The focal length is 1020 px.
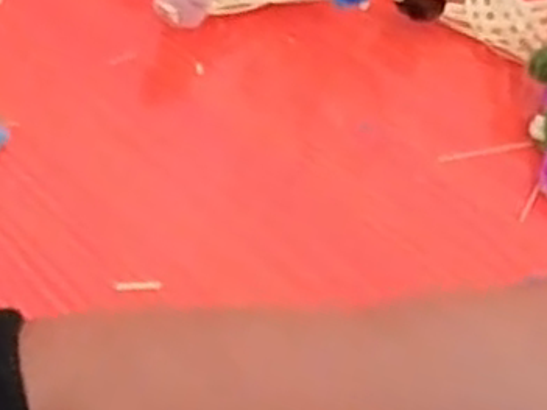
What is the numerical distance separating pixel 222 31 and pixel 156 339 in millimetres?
222

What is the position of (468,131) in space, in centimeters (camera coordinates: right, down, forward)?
(7.0, -2.7, 40.2)

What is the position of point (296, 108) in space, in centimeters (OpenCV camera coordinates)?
(0.8, -3.6, 38.9)

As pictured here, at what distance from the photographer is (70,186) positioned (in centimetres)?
34.5

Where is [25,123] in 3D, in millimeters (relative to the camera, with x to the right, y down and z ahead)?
(-88, -29, 357)

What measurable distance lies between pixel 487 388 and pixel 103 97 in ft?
0.679

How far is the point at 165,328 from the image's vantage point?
8.26 inches

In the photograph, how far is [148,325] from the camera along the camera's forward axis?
210 mm

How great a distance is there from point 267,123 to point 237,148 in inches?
0.69

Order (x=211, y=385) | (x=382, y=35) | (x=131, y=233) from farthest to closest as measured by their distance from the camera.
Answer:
(x=382, y=35)
(x=131, y=233)
(x=211, y=385)

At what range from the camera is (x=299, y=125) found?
0.384 metres

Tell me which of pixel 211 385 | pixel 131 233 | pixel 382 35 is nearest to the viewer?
pixel 211 385

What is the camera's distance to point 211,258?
33.8cm

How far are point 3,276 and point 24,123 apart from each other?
2.54 inches

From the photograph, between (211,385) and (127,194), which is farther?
(127,194)

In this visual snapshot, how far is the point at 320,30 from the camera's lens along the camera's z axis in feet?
1.365

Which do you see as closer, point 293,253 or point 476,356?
point 476,356

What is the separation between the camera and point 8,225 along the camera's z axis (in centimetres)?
33.1

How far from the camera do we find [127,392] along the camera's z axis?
0.663 feet

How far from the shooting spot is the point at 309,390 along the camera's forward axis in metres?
0.208

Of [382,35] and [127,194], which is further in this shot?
[382,35]

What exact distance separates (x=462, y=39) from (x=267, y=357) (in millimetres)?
253
